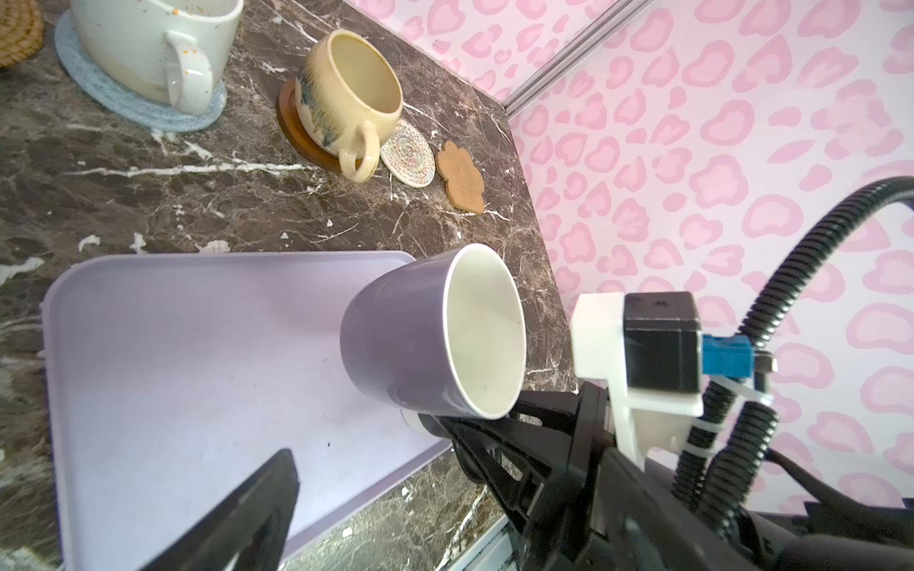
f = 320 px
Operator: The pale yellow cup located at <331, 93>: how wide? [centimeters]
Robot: 11.3 cm.
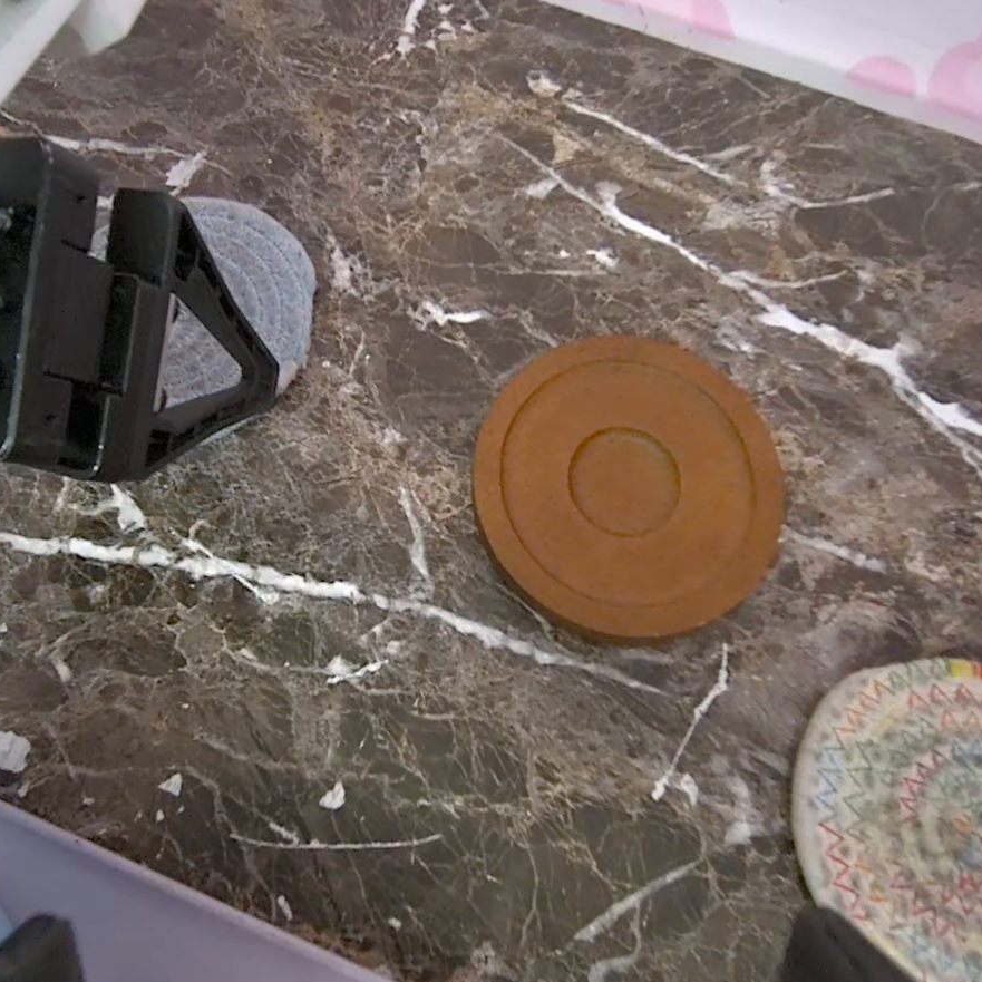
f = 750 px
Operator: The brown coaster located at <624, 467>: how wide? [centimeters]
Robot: 10.8 cm.
